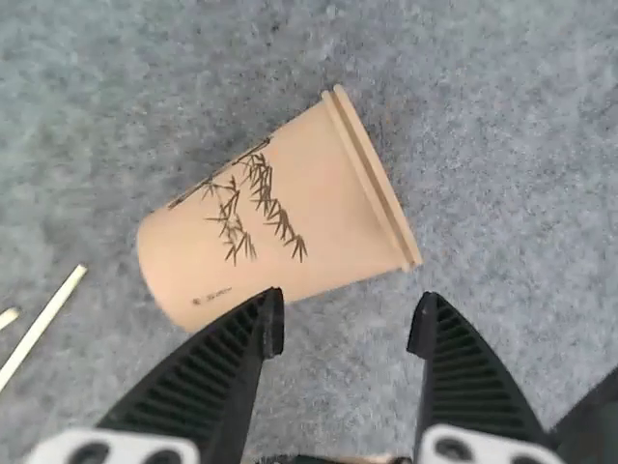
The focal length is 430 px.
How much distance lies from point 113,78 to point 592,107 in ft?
0.732

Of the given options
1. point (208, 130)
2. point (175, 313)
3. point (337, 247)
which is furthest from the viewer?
point (208, 130)

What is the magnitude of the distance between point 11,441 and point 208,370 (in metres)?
0.199

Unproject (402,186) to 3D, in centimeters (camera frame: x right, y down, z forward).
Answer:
(4.0, -2.2, 20.9)

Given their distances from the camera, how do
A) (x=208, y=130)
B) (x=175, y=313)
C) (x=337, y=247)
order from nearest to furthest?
(x=337, y=247), (x=175, y=313), (x=208, y=130)

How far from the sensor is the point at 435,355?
4.04 inches

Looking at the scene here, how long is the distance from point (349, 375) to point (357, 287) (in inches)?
1.77

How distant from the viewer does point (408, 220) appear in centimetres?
21.1

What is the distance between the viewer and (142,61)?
0.199 metres

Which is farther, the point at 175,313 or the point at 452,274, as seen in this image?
the point at 452,274

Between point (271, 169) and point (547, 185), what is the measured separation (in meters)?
0.141

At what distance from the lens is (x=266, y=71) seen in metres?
0.201

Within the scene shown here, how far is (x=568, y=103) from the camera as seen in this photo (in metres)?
0.205

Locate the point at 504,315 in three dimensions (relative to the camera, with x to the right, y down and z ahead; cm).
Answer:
(9.2, 4.1, 21.7)

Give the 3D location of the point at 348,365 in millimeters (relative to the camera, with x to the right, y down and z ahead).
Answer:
(15, 67, 217)

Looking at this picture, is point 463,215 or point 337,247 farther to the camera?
point 463,215

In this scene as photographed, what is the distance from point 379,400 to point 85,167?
0.182 meters

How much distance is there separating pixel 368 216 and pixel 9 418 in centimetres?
21.5

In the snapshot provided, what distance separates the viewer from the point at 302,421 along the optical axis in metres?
0.219

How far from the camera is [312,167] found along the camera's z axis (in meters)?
0.138

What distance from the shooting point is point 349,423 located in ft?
0.724

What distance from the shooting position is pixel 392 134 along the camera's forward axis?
0.675 ft

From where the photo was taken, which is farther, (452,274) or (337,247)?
(452,274)
